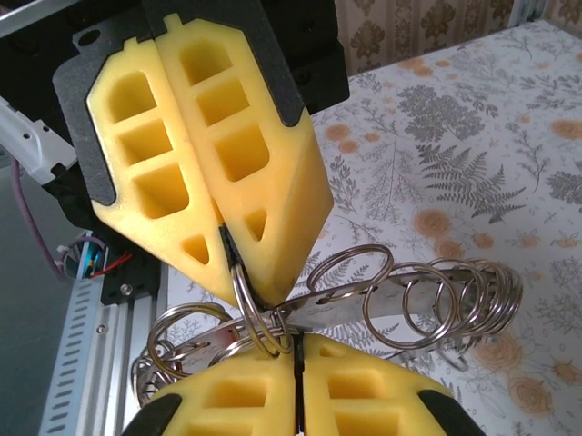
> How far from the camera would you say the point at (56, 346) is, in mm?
The point at (56, 346) sits about 405 millimeters away.
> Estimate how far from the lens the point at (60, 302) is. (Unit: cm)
44.5 centimeters.
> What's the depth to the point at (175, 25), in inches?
That's 3.2 inches.
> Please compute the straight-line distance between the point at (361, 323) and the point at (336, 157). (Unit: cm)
Close to 25.1 centimeters.
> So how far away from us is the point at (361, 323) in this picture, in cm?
It's 35.1 centimeters away.
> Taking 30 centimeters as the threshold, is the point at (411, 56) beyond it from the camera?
yes
